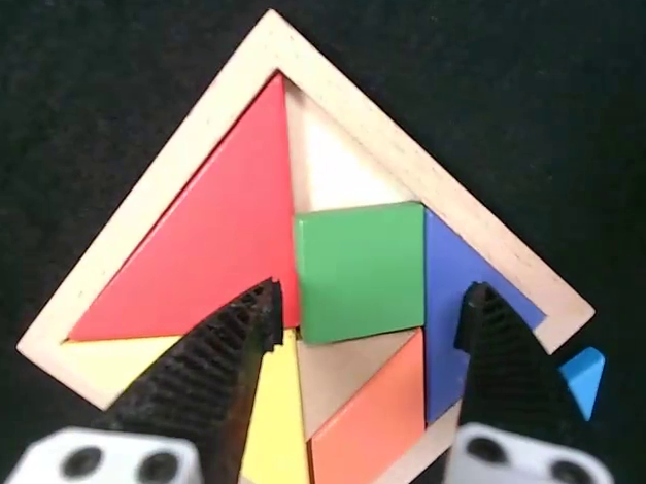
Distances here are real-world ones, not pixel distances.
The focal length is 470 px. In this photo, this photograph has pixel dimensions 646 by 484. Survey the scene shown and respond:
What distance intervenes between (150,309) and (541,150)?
0.398 ft

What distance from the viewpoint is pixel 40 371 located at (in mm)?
148

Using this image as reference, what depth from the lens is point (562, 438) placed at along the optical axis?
0.082m

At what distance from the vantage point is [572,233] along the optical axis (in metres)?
0.139

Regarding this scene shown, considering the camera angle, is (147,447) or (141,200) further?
(141,200)

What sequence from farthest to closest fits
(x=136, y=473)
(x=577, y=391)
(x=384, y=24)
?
(x=577, y=391), (x=384, y=24), (x=136, y=473)

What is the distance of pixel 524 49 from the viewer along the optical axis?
0.413ft

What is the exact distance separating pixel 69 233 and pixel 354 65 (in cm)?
9.6

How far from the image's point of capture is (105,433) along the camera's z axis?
0.261 ft

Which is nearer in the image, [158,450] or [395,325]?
[158,450]

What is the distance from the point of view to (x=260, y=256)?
136 millimetres

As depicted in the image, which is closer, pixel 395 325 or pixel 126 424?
pixel 126 424

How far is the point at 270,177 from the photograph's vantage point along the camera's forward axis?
0.130 meters

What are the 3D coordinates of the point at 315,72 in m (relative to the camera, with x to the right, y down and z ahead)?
(-0.002, -0.046, 0.125)

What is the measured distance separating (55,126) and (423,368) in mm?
129

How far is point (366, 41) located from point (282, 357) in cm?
9.3

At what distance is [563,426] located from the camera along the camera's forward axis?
8.5 cm

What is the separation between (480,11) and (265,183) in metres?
0.073

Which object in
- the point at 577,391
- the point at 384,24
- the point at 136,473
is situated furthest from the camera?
the point at 577,391

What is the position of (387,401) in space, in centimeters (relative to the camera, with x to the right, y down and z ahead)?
(2.0, 5.0, 14.8)

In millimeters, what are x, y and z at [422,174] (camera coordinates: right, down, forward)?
(28, -19, 132)

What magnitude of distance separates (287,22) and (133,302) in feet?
0.296

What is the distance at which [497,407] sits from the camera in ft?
0.289
